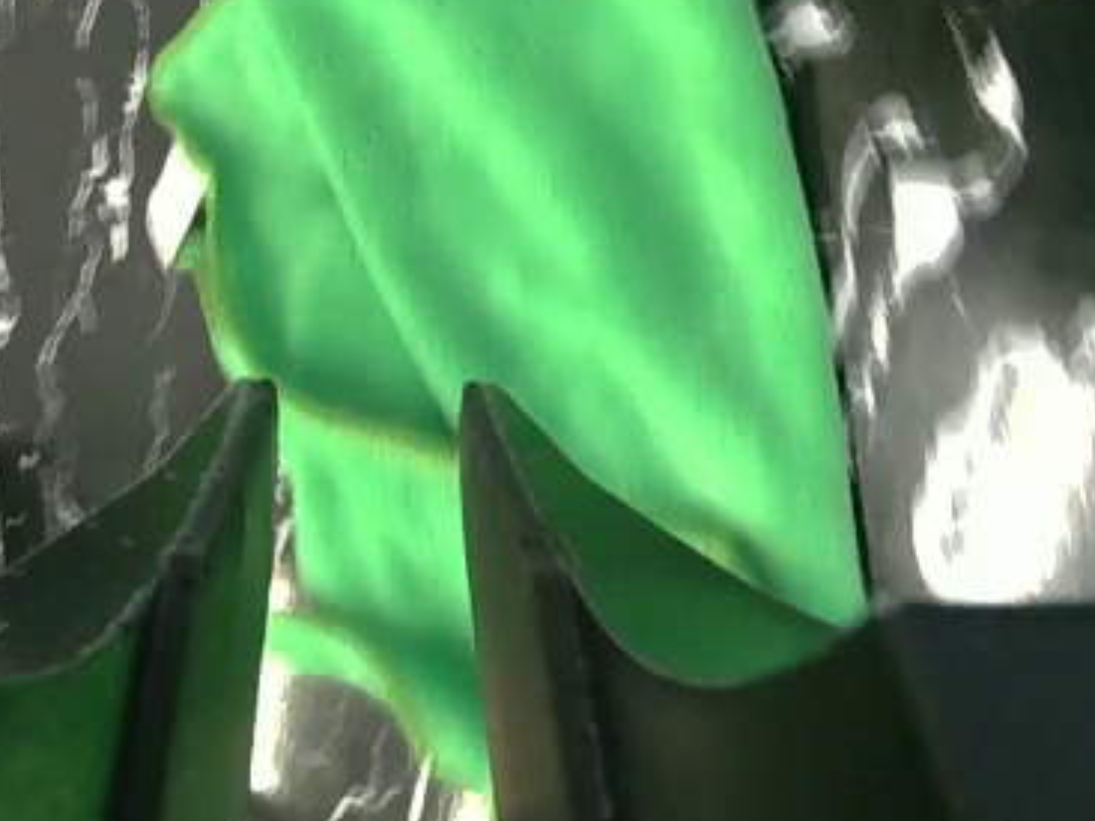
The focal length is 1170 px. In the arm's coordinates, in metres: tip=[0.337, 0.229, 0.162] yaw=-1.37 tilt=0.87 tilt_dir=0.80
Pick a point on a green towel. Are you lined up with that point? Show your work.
Green towel: at (469, 97)
Going straight down, the gripper lands at: (709, 249)
Error right in the picture ≈ -0.057 m
Error up in the picture ≈ 0.033 m
Picture right, in the arm's axes = (cos(yaw), sin(yaw)) = (cos(-1.37), sin(-1.37)) = (0.199, -0.980)
Picture up, in the arm's axes = (-sin(yaw), cos(yaw)) = (0.980, 0.199)
Move = error right * picture right + error up * picture up = -0.057 * (0.199, -0.980) + 0.033 * (0.980, 0.199) = (0.021, 0.062) m
Goal = tip + move = (0.337, 0.229) + (0.021, 0.062) = (0.358, 0.291) m
Distance to move = sqrt(0.021^2 + 0.062^2) = 0.065 m
Lined up (within 0.02 m)? 0.065 >= 0.02, so no
